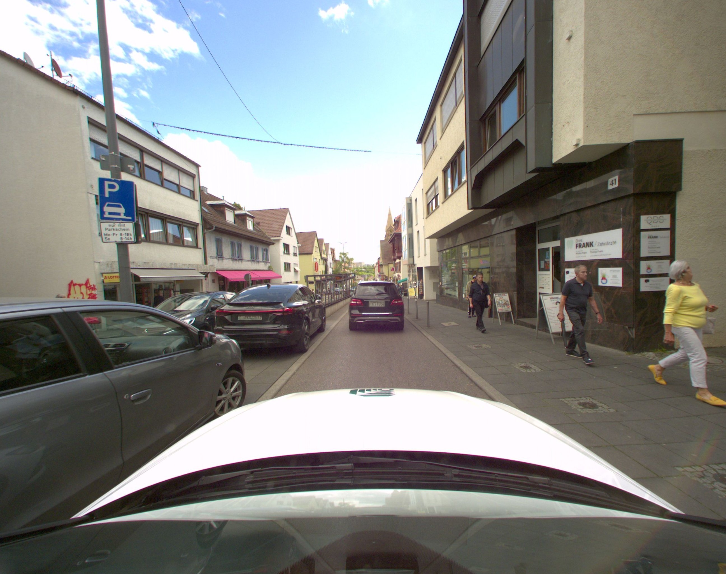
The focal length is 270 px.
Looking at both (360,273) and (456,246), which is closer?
(456,246)

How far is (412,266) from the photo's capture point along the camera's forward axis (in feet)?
97.1

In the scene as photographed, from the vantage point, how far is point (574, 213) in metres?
6.08

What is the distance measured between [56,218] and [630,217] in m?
20.2

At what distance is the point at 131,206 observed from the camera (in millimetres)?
4277

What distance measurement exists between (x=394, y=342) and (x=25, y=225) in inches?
685

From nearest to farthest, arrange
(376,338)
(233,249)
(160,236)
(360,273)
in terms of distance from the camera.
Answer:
(376,338) → (160,236) → (233,249) → (360,273)

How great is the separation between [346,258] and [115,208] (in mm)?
39507

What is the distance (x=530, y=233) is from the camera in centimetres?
859

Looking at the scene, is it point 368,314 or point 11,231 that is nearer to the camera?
point 368,314

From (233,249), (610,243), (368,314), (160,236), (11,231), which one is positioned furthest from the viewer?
(233,249)

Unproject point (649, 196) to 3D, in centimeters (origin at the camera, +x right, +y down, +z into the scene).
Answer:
(496, -155, 478)

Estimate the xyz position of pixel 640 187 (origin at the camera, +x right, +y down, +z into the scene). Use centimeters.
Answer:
(471, -166, 470)

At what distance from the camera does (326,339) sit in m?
7.88

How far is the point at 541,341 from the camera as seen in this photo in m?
6.21

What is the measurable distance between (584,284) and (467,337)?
309 centimetres

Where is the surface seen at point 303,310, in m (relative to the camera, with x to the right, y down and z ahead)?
(-1.49, 0.57, 6.23)

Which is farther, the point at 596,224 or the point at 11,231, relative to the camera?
the point at 11,231

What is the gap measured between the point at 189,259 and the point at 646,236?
72.1 feet

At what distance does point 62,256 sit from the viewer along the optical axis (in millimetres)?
12285

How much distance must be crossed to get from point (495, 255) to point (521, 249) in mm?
1425

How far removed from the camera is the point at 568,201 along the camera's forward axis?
6189 millimetres

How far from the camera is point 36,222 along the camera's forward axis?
12215 mm
